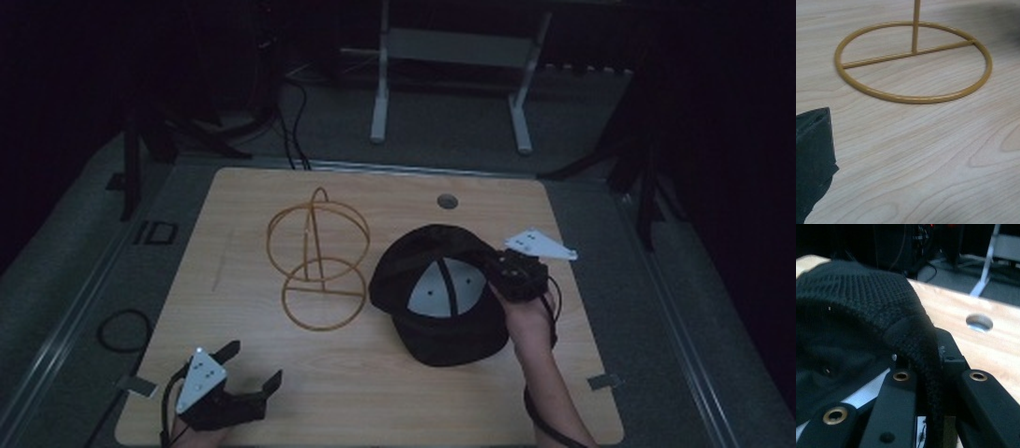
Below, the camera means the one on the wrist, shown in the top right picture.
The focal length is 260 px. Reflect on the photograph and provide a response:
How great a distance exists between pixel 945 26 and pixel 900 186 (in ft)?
0.754

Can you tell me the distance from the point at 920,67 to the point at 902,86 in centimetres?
3.7

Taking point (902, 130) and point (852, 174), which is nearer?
point (852, 174)

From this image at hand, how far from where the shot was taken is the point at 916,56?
0.267 metres

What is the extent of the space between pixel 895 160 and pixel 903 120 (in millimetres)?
38

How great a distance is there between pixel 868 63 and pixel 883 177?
0.132m

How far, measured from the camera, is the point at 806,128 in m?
0.079

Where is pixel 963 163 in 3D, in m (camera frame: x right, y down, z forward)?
(0.036, 0.034, 0.165)

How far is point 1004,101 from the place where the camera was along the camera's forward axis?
0.704 ft

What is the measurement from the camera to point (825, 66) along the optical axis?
0.250 m

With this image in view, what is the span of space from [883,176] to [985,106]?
0.105m

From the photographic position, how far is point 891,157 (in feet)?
0.551

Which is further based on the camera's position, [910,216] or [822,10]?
[822,10]

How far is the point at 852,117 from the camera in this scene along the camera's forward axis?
19.6 cm

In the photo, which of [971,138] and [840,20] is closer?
[971,138]

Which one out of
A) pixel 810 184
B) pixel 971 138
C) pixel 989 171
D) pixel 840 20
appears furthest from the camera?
pixel 840 20

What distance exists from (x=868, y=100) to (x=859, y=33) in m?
0.123

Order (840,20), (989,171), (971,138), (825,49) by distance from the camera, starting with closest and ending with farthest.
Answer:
(989,171) → (971,138) → (825,49) → (840,20)

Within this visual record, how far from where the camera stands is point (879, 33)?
307mm

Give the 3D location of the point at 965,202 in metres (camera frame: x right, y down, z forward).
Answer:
(0.033, 0.052, 0.145)

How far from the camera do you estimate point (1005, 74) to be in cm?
24.7

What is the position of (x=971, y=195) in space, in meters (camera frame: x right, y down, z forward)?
(0.038, 0.049, 0.148)

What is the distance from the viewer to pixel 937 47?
276 millimetres
